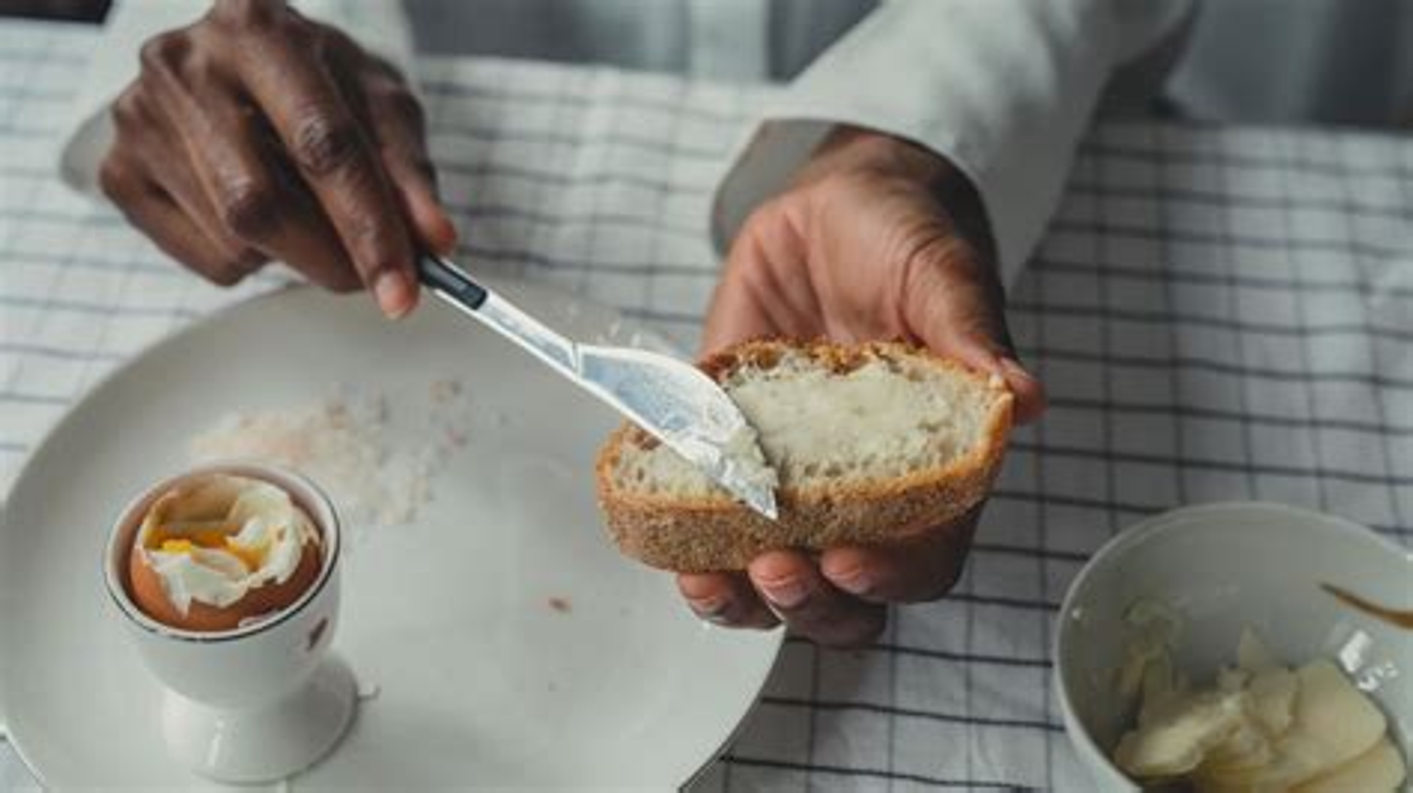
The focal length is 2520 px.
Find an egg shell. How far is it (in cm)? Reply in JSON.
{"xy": [213, 612], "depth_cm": 61.2}
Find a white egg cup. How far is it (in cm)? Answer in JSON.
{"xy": [245, 666], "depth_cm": 61.8}
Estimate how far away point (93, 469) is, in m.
0.714
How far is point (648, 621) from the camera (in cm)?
68.7
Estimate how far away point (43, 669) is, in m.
0.661
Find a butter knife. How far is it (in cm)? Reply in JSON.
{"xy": [630, 389], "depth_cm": 64.1}
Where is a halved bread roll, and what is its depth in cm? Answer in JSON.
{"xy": [821, 454], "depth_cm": 62.2}
